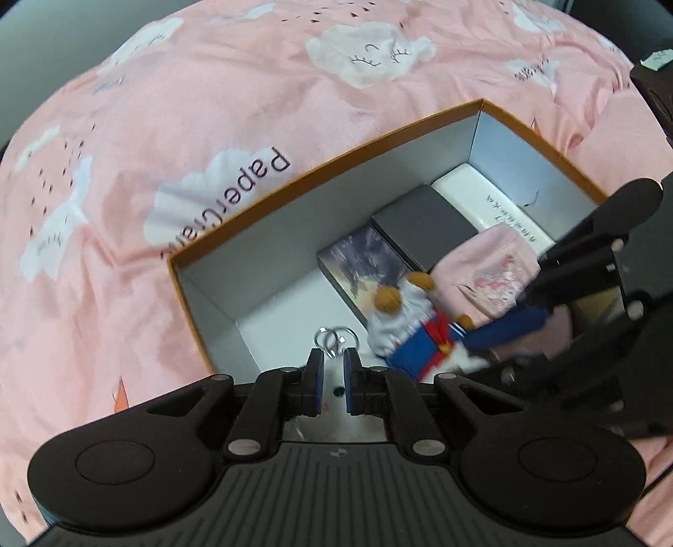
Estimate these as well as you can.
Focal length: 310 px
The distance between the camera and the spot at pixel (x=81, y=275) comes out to 23.3 cm.
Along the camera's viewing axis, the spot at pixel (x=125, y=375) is 21.0 cm out.
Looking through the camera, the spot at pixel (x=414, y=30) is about 37.2 cm away.
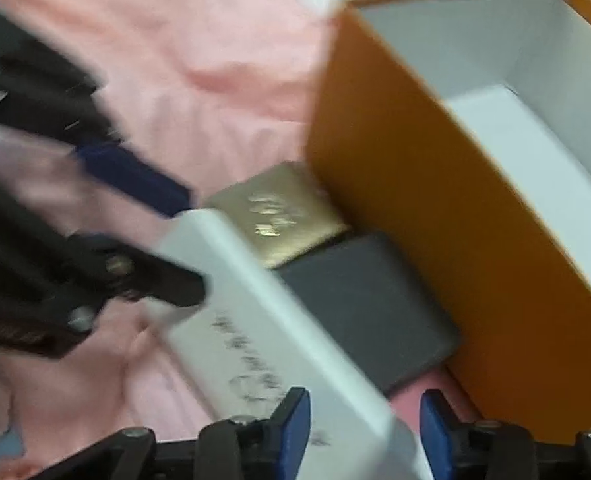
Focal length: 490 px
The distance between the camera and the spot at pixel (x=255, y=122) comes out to 34.2 cm.
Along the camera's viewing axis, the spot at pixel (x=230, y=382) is 19.4 cm out.
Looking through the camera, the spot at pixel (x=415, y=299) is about 24.7 cm away.
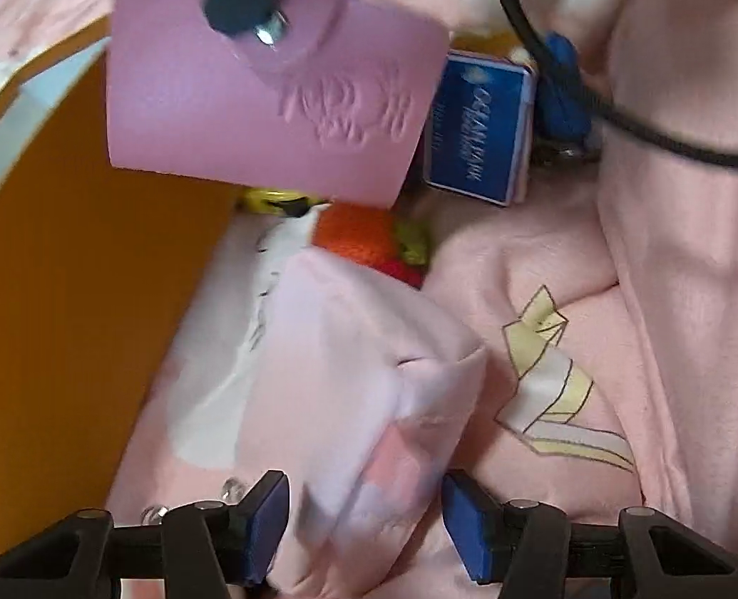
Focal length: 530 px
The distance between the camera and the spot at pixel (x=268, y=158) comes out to 15.3 cm.
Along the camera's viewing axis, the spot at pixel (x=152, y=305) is 22.6 cm out.
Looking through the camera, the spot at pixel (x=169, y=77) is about 13.4 cm away.
